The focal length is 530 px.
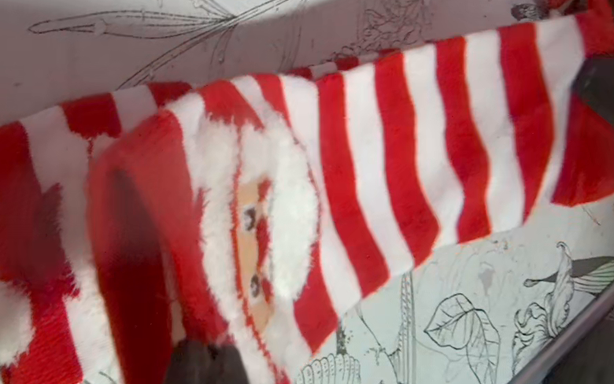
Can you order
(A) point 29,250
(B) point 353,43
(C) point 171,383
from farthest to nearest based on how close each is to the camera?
(B) point 353,43, (A) point 29,250, (C) point 171,383

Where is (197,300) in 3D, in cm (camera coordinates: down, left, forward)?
(1.9, 2.1, 10.4)

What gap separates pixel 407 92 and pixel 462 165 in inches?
1.44

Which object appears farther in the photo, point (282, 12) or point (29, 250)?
point (282, 12)

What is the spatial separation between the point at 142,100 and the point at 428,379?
7.85 inches

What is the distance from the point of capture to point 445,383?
30.5 centimetres

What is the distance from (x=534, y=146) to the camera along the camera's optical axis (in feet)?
0.771

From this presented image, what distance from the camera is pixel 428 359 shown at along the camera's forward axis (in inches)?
11.68

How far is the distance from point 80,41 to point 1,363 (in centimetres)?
9.7

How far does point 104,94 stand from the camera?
0.171 m

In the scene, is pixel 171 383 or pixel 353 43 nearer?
pixel 171 383

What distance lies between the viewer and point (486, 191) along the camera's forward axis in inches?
9.23

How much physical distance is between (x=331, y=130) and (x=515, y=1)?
0.693 feet

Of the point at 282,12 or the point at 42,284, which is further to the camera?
the point at 282,12

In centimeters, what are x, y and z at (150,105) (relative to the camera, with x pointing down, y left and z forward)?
(-2.8, 5.4, 17.5)

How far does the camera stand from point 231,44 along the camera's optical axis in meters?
0.208

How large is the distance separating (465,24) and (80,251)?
24.6 centimetres

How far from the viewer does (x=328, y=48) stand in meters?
0.244

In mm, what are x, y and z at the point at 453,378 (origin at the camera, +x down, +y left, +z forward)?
(84, -69, 310)

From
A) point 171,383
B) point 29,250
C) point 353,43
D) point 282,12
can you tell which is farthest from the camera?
point 353,43

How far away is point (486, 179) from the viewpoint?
23.2 centimetres

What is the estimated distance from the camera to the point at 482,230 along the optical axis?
244mm

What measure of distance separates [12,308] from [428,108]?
161 mm
